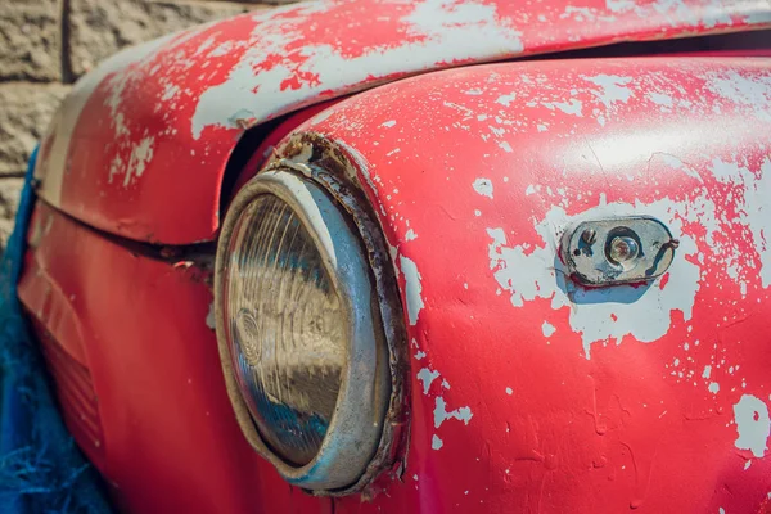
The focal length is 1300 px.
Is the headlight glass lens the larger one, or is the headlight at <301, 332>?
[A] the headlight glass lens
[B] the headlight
[B]
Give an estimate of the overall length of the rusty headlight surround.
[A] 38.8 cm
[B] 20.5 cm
[B]
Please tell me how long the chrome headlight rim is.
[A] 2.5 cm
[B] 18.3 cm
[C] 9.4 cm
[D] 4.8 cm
[B]
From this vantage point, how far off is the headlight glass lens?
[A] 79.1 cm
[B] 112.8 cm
[A]
